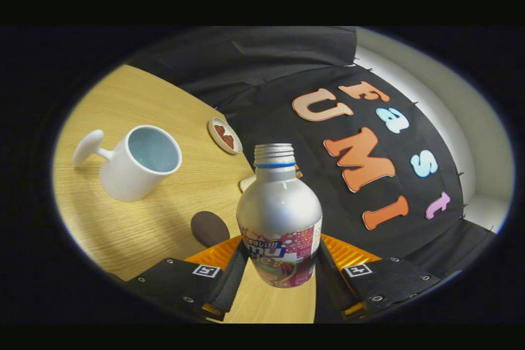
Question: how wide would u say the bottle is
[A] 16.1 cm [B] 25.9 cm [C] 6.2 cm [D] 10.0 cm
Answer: C

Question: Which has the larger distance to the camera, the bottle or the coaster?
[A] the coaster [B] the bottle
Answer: A

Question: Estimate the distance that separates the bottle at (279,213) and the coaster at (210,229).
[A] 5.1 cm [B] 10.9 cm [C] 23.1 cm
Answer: C

